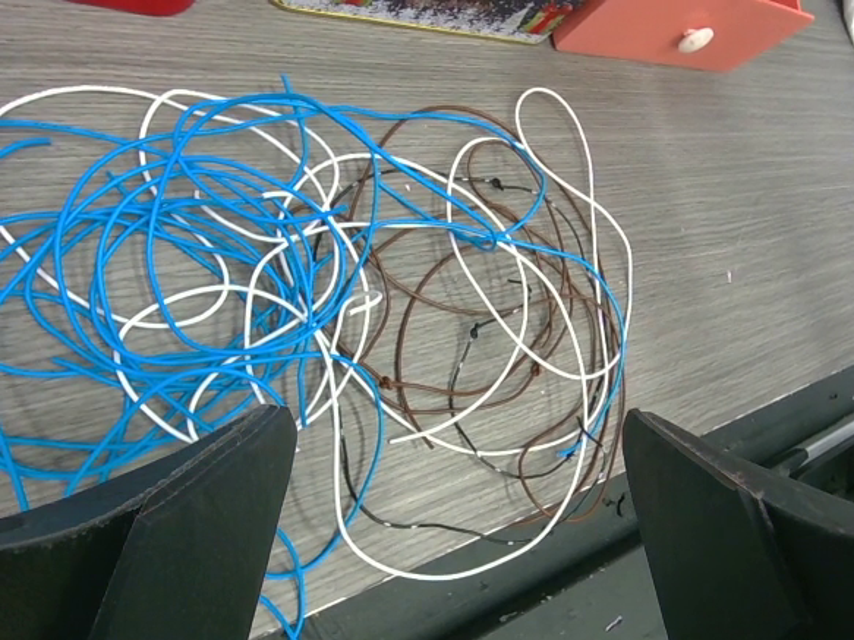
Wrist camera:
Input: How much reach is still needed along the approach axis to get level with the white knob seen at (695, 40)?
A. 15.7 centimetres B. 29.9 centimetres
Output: B.
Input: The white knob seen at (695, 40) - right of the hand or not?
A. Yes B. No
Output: A.
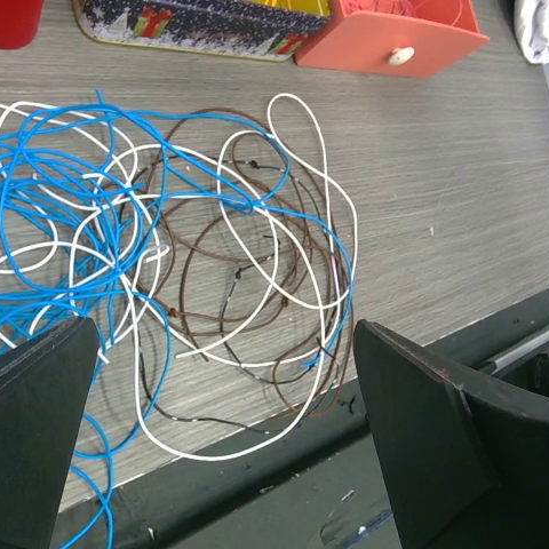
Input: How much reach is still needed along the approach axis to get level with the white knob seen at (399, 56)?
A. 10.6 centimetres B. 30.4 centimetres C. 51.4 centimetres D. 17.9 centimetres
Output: B.
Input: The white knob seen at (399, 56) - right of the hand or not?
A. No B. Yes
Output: B.
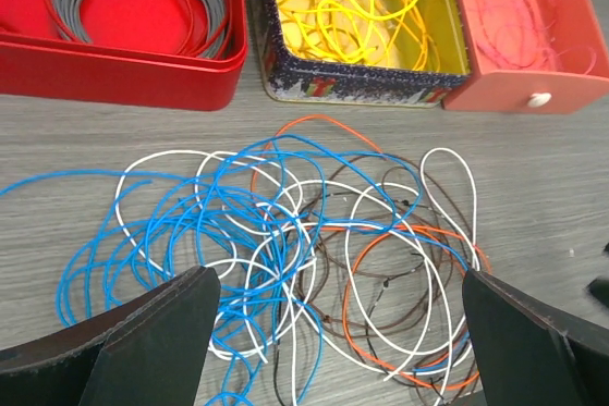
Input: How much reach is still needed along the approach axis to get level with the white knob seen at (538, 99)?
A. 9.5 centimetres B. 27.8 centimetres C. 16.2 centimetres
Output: B.
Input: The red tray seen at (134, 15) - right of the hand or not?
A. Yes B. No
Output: B.
